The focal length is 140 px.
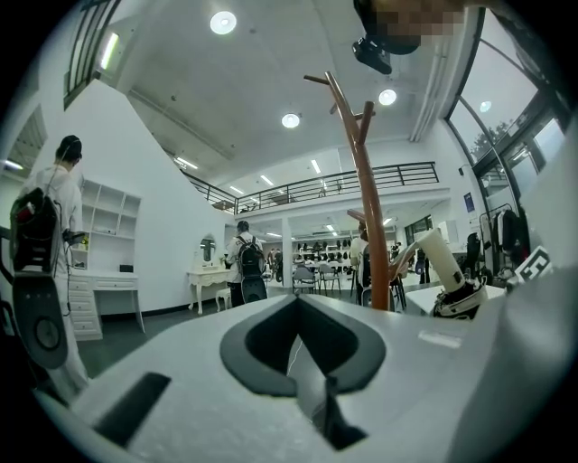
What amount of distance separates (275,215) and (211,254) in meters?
2.371

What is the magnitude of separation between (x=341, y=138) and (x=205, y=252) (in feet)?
18.080

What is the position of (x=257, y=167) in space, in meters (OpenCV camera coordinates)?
(-1.525, -2.793, 5.698)

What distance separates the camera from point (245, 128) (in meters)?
4.291

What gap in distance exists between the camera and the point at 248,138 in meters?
4.733

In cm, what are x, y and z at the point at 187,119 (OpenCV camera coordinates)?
(-385.2, -407.1, 345.4)

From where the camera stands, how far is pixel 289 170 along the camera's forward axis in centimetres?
654.2

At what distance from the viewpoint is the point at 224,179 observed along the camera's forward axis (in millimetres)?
6484

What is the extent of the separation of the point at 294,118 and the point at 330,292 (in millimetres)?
4909

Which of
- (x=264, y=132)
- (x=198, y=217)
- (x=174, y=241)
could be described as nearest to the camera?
(x=174, y=241)

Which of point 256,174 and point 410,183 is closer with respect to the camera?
point 410,183

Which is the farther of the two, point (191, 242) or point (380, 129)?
point (380, 129)

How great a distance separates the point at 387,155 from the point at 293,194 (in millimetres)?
3640

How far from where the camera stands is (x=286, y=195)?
193.50 inches

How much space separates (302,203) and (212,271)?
10.045ft

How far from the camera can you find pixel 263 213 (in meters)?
4.716

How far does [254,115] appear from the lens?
12.459ft

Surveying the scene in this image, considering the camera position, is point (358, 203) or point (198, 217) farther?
point (358, 203)

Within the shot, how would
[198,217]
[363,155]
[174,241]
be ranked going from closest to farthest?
[363,155]
[174,241]
[198,217]

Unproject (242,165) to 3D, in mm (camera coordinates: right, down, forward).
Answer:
(-2336, -3079, 5888)

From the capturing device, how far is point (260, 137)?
15.346 ft

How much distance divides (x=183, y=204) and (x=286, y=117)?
11.360ft

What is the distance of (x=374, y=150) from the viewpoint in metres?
3.864
